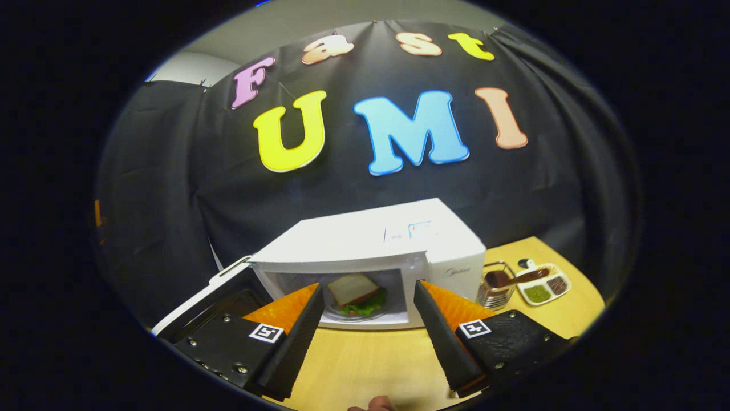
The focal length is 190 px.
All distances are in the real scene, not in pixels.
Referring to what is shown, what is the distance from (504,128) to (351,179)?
60.7cm

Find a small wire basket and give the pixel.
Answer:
(495,285)

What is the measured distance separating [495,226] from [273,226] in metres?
0.800

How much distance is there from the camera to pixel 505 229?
0.522 metres

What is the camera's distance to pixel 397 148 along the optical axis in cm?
52.4

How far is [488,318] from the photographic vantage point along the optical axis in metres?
0.066

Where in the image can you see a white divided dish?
[539, 285]

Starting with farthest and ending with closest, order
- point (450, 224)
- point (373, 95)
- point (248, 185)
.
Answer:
point (248, 185) > point (373, 95) > point (450, 224)

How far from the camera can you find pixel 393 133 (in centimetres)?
51.4

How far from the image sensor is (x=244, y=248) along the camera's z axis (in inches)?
24.31

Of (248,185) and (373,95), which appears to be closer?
(373,95)

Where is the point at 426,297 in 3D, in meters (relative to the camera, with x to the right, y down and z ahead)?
(0.045, 0.075, 0.117)

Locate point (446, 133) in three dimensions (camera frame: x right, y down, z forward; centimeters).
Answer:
(25.9, -27.6, 49.5)

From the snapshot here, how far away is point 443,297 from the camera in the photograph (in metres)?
0.111

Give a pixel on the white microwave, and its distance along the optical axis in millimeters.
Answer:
(370, 240), 309 millimeters

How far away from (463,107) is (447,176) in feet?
0.972

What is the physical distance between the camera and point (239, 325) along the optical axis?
58 mm

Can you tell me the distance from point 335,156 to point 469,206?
467 mm

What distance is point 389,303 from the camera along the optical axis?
0.381m

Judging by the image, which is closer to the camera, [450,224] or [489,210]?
[450,224]
